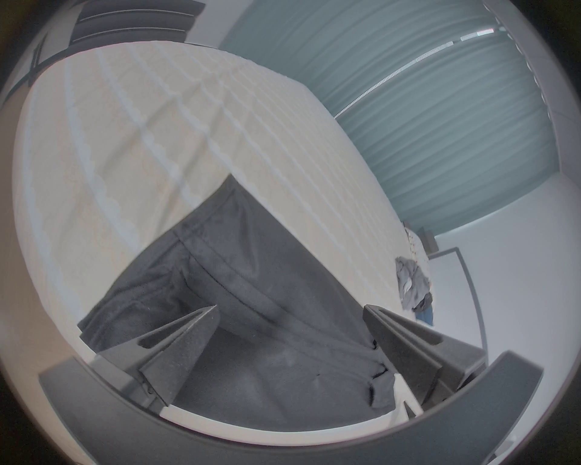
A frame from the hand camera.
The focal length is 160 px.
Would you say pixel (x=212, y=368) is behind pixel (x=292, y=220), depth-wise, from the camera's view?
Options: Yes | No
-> No
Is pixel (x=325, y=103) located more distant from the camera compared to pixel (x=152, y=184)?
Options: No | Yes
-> Yes
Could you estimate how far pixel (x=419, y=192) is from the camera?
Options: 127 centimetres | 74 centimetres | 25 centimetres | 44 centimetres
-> 127 centimetres
